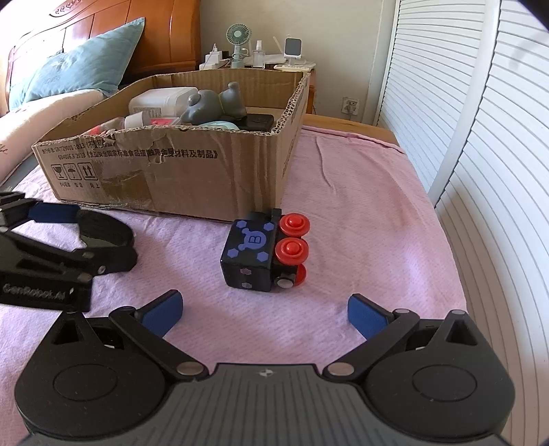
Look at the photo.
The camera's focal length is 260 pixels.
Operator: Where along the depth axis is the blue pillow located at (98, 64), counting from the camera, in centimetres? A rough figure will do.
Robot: It's 67 centimetres away.
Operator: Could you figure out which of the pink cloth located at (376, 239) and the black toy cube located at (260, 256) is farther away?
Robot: The pink cloth.
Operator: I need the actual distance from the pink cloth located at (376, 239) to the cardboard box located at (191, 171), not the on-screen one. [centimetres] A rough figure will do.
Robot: My estimate is 14 centimetres.
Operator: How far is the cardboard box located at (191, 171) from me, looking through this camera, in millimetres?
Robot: Its depth is about 159 millimetres.
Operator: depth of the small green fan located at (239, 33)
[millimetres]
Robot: 781 millimetres or so.
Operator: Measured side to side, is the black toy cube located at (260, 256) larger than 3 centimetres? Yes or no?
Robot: yes
